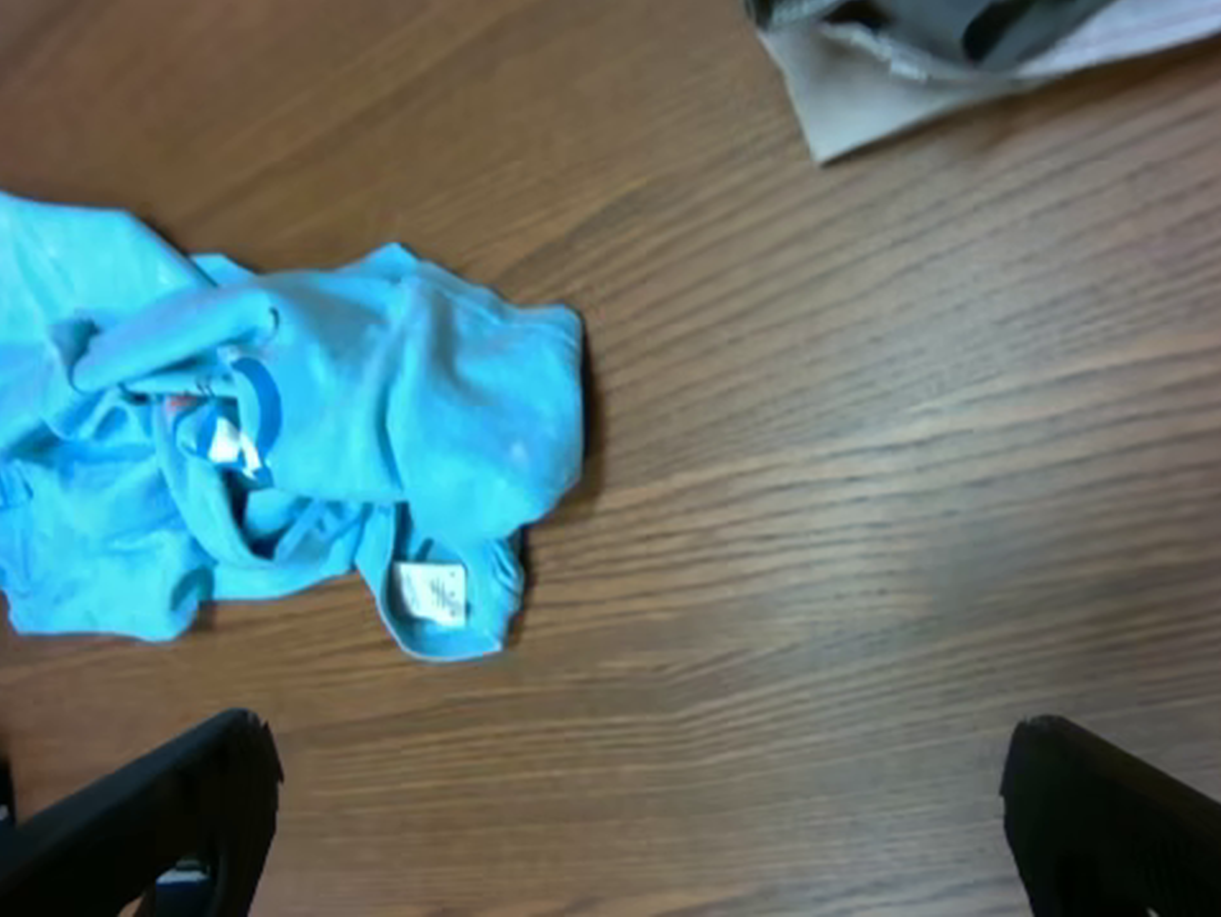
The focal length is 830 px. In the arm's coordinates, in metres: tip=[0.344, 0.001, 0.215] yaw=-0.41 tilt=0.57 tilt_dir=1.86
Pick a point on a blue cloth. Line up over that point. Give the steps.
Blue cloth: pixel (149, 430)
Where the gripper would land: (878, 551)
Offset right in the image ≈ -0.349 m
Offset up in the image ≈ 0.046 m
Image right, in the arm's axes = (cos(yaw), sin(yaw)) = (cos(-0.41), sin(-0.41)) = (0.917, -0.399)
Image up, in the arm's axes = (-sin(yaw), cos(yaw)) = (0.399, 0.917)
Move = offset right × image right + offset up × image up = -0.349 × (0.917, -0.399) + 0.046 × (0.399, 0.917) = (-0.302, 0.181) m
Goal = tip + move = (0.344, 0.001) + (-0.302, 0.181) = (0.042, 0.182) m
Distance to move = √((-0.302)² + 0.181²) = 0.352 m
Lined up already (within 0.02 m)? 0.352 ≥ 0.02, so no
